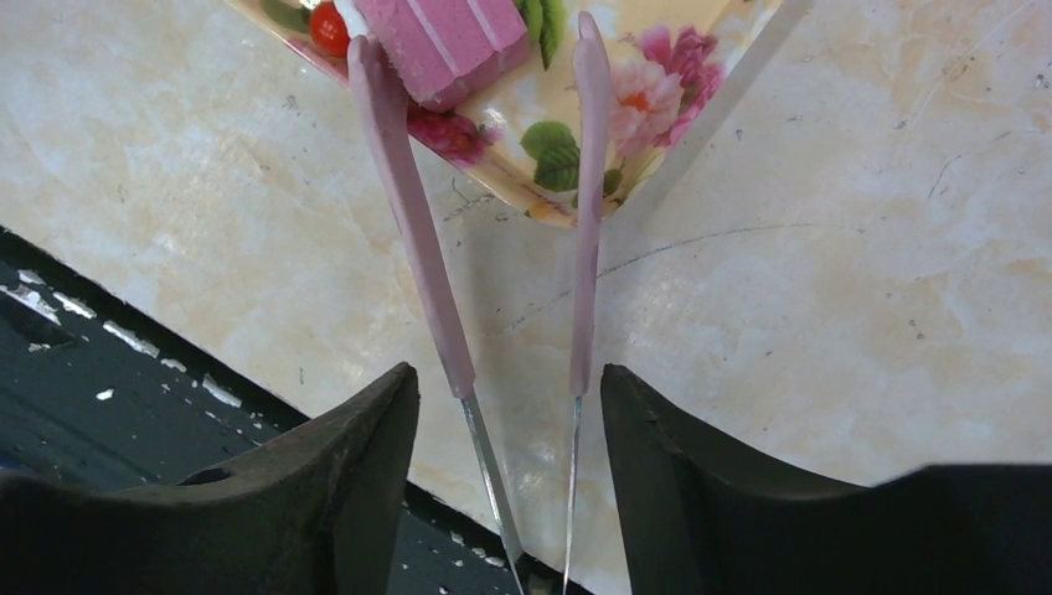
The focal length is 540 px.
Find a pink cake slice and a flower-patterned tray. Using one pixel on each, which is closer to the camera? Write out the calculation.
Pink cake slice: at (454, 42), depth ≈ 13.2 cm
Flower-patterned tray: at (677, 40), depth ≈ 15.9 cm
Depths: 13.2 < 15.9
Closer to the camera: pink cake slice
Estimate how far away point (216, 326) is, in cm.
17.7
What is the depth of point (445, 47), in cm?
13.3
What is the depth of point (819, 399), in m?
0.181
